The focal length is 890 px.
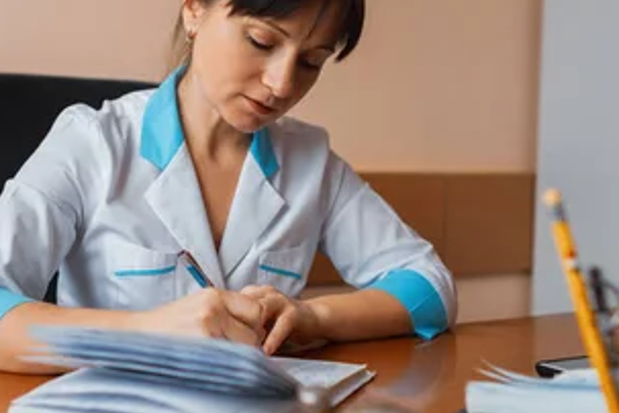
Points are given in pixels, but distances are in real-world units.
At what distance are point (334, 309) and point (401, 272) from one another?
0.16m

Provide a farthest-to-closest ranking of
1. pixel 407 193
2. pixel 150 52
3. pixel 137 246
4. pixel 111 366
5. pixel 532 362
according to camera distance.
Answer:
pixel 407 193 > pixel 150 52 > pixel 137 246 > pixel 532 362 > pixel 111 366

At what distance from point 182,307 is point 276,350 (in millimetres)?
170

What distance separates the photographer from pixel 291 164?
4.05 ft

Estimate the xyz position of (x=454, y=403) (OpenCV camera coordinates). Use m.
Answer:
(0.11, 0.15, 0.71)

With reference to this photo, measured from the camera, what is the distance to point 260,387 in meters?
0.62

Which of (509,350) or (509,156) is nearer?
(509,350)

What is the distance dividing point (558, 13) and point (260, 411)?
172 cm

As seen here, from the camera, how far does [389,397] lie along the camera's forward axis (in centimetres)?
73

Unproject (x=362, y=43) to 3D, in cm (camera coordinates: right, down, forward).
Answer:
(11, -34, 191)

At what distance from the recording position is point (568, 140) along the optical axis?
2.08 metres

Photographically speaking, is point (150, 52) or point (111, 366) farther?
point (150, 52)

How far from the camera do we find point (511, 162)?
2168mm

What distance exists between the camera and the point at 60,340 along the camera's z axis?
63 cm

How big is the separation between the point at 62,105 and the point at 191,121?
19 centimetres

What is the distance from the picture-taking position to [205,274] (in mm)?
1093

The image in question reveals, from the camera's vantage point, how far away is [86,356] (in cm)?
63

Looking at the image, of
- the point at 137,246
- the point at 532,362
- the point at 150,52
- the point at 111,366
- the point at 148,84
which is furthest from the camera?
the point at 150,52

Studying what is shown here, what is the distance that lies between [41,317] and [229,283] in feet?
1.28

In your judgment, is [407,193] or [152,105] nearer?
[152,105]

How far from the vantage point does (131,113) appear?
1.15 meters

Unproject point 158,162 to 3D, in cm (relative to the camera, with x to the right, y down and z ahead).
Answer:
(-19, -6, 111)

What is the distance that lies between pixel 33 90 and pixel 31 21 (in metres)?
0.39
